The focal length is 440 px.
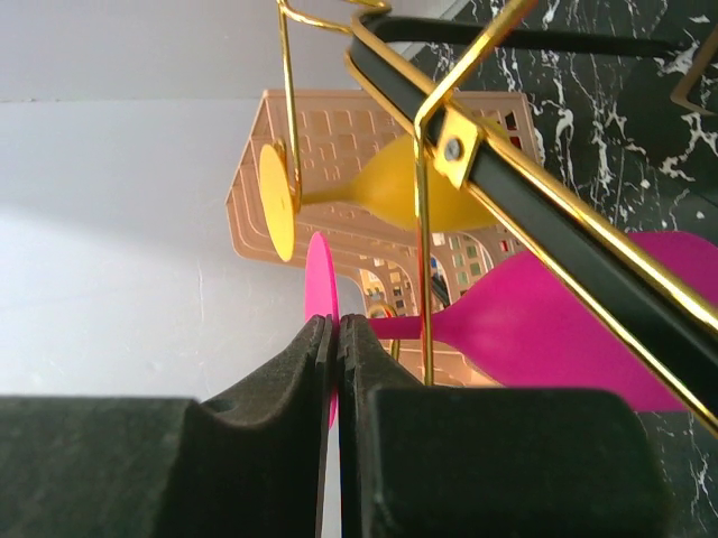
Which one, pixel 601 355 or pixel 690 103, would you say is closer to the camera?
pixel 601 355

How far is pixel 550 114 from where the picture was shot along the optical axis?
0.433 metres

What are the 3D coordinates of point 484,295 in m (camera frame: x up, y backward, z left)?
(-0.009, -0.182, -0.051)

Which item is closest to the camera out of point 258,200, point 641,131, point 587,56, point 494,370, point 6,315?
point 494,370

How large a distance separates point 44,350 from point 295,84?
575mm

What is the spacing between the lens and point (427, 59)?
0.601 meters

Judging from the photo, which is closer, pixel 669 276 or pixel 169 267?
pixel 669 276

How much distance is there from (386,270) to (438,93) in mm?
507

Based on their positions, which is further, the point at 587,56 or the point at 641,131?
the point at 587,56

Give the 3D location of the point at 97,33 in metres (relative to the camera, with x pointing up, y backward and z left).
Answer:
(0.290, -0.527, 0.317)

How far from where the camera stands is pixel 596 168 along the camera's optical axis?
0.396 meters

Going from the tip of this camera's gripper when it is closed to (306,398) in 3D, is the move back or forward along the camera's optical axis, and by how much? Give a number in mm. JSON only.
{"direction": "back", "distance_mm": 56}

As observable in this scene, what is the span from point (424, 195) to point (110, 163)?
68.9 centimetres

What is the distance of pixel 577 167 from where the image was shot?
1.360ft

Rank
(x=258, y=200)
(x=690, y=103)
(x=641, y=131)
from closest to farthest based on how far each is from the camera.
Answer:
1. (x=690, y=103)
2. (x=641, y=131)
3. (x=258, y=200)

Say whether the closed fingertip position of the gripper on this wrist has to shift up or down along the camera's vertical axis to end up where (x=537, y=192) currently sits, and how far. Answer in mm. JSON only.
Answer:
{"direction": "up", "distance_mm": 37}

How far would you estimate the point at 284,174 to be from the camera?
0.831 feet

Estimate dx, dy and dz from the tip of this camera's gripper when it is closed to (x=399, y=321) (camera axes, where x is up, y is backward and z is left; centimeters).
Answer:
(-0.2, -2.6, -2.4)

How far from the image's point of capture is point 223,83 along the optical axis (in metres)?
0.700

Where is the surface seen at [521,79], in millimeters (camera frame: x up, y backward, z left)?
(203, -458, -169)

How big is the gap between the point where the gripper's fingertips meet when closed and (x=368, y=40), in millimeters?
108

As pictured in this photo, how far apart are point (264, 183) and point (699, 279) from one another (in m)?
0.246

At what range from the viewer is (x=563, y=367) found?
0.170 metres

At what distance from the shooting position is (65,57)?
565mm

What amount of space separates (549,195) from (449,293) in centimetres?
39.5

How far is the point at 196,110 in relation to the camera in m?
0.732

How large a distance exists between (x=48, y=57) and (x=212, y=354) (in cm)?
47.4
